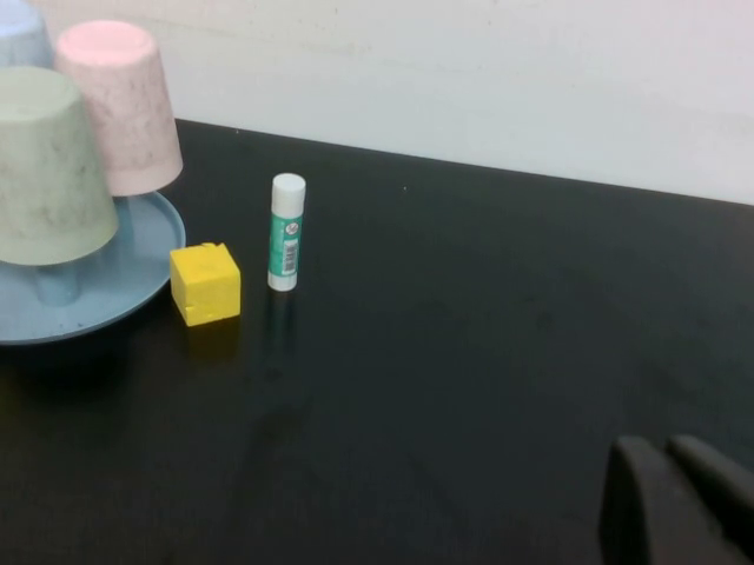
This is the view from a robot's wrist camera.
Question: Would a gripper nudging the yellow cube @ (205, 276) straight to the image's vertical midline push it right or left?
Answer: Right.

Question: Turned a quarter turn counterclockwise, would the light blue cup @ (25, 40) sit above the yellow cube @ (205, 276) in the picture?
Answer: No.

